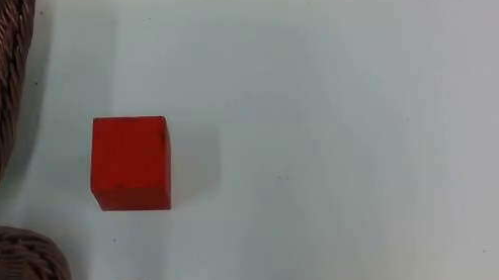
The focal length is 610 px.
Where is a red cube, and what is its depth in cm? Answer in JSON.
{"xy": [132, 162], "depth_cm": 39.0}
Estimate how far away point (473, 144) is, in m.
0.434
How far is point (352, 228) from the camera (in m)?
0.415
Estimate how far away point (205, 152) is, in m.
0.444
